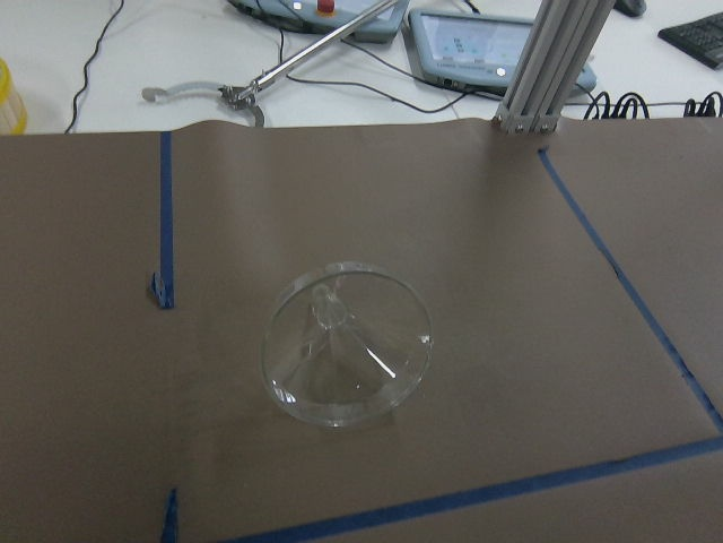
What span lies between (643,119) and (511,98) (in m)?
0.211

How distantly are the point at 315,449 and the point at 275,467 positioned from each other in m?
0.028

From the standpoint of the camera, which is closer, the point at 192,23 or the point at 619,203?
the point at 619,203

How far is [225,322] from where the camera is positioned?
0.393 metres

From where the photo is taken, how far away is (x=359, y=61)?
2.794 feet

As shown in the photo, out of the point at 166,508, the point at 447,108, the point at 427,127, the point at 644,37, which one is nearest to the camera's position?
the point at 166,508

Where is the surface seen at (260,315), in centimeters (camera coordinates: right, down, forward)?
(-7.8, 3.1, 40.2)

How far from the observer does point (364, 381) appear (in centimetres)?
37.7

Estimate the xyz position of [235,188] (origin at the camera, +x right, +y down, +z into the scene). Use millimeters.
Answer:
(-117, -80, 485)

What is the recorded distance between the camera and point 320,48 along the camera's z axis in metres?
0.799

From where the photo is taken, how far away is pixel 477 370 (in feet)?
1.299

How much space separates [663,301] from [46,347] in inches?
19.60

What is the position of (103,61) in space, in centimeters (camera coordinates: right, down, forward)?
(-37.4, -30.7, 75.7)

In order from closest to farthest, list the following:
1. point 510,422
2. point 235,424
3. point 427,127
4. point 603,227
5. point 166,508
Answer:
point 166,508, point 235,424, point 510,422, point 603,227, point 427,127

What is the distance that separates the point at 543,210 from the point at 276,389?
0.323 meters

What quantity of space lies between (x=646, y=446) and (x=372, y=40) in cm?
74.7

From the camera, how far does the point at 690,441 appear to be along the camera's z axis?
382mm

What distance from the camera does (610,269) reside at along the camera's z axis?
1.584ft

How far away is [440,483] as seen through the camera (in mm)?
338

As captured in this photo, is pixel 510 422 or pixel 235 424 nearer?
pixel 235 424

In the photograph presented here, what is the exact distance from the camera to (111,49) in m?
0.780

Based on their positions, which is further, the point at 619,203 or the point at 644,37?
the point at 644,37

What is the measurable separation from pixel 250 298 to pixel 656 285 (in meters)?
0.362
